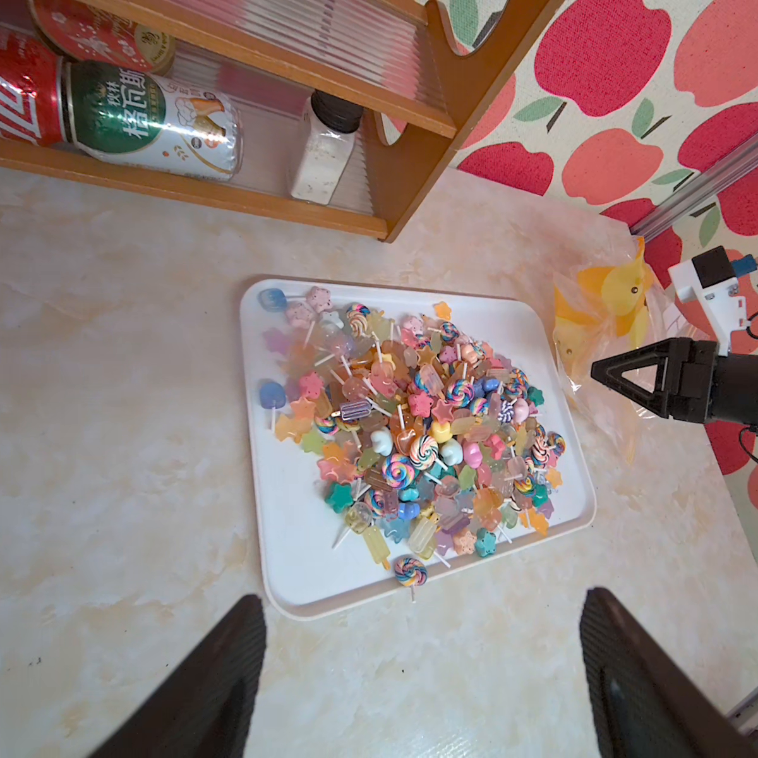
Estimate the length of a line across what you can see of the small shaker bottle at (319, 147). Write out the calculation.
True size ≈ 4.1 cm
Opposite edges: (302, 143), (349, 156)
Size in pixels = √((349 - 302)² + (156 - 143)²) = 49 px
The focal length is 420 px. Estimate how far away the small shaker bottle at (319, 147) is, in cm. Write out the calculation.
Distance = focal length · true size / size in pixels = 420 · 4.1 / 49 = 35.1 cm
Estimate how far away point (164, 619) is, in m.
0.279
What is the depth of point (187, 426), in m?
0.326
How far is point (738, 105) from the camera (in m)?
0.645
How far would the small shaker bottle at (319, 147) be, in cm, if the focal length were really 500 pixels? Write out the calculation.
Distance = focal length · true size / size in pixels = 500 · 4.1 / 49 = 41.8 cm
